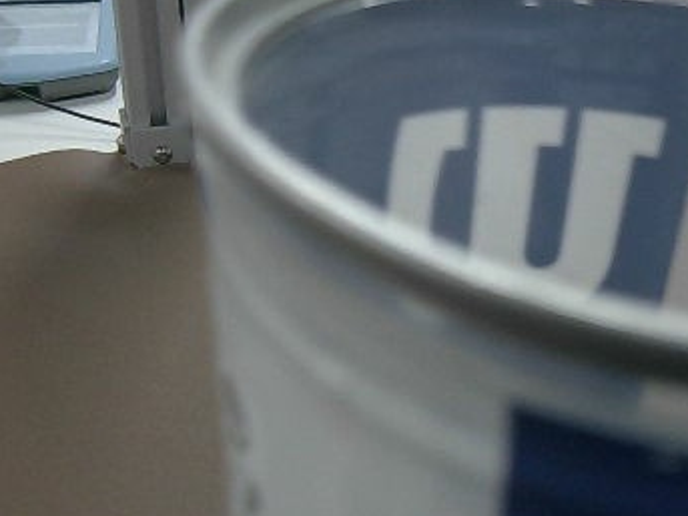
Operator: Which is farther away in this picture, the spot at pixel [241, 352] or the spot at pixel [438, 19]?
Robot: spot at pixel [438, 19]
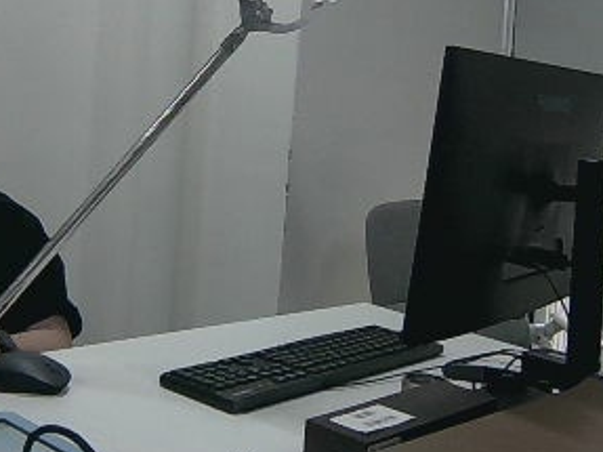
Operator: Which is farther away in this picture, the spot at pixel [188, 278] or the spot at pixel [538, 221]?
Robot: spot at pixel [188, 278]
